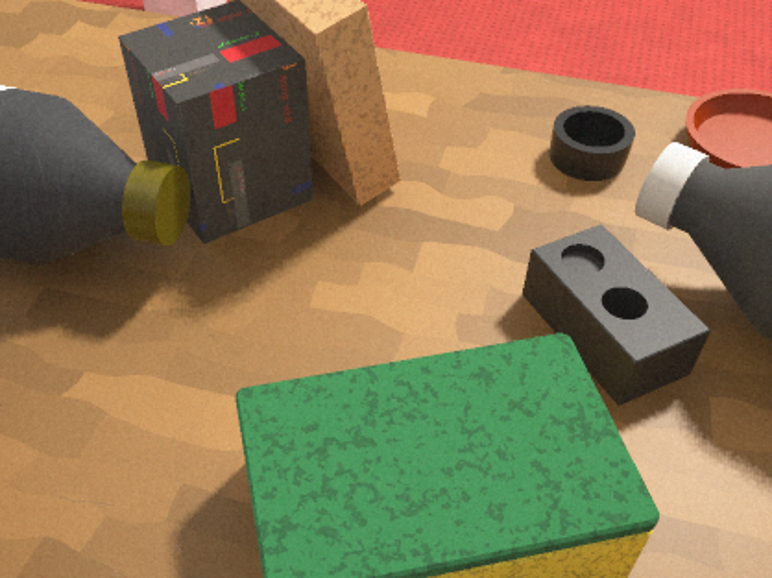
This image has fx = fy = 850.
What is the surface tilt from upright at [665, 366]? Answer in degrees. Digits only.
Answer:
0
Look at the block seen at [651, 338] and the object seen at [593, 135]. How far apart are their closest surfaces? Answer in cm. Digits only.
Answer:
5.5
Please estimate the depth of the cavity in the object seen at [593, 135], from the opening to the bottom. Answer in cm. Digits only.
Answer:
1.3
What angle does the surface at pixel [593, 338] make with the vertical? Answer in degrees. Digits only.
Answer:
0
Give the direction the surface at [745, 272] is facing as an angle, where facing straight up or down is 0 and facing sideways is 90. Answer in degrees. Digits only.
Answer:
89
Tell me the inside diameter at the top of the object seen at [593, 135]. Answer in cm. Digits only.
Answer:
2.7
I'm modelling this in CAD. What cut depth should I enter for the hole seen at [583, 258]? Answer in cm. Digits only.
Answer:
0.4
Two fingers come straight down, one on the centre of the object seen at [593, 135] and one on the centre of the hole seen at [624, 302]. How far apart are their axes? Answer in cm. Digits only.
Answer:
11.4
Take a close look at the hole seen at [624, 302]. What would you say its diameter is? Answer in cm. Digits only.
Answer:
1.6
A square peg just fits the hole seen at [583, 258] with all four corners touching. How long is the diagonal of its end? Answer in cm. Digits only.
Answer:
1.6
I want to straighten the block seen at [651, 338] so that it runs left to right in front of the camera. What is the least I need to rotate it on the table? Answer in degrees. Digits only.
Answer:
62
